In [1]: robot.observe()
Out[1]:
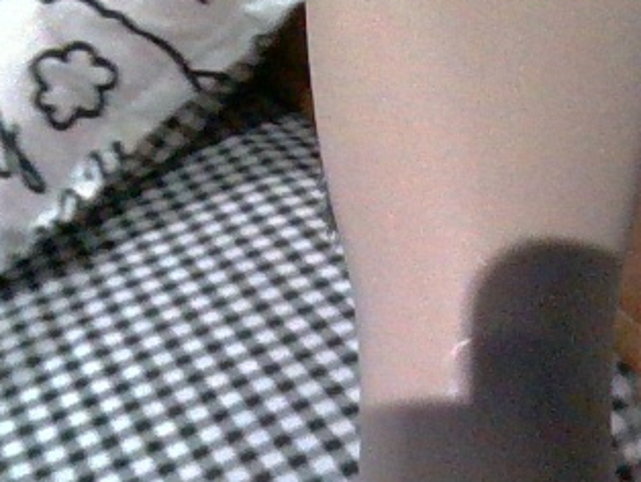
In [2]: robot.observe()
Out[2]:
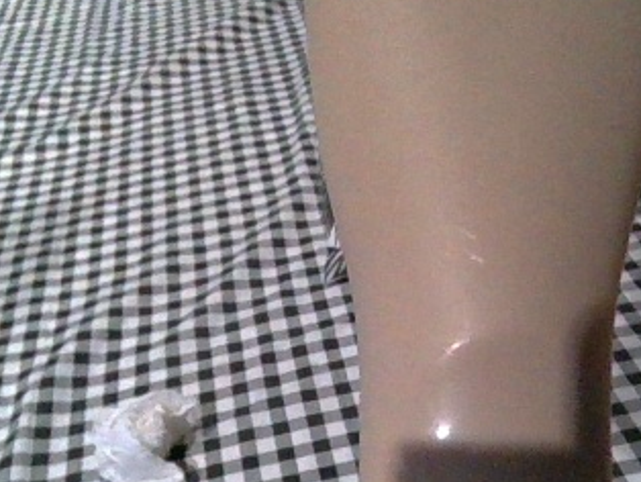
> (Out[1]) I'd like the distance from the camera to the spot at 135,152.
0.560m from the camera.
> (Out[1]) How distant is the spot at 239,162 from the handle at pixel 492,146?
They're about 0.555m apart.
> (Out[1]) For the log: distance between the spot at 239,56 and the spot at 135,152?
The distance is about 0.097m.
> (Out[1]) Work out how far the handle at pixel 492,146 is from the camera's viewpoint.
Around 0.074m.
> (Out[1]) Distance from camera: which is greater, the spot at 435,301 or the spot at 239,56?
I think the spot at 239,56.
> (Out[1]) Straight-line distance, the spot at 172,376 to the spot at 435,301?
Roughly 0.398m.
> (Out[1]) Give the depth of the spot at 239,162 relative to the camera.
Estimated at 0.622m.
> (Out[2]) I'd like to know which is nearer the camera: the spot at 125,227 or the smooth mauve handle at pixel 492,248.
The smooth mauve handle at pixel 492,248 is closer.
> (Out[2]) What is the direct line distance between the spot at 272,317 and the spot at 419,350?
Approximately 0.497m.
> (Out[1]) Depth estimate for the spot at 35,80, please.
About 0.537m from the camera.
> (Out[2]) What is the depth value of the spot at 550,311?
It's roughly 0.071m from the lens.
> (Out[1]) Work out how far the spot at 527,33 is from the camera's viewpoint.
Close to 0.076m.
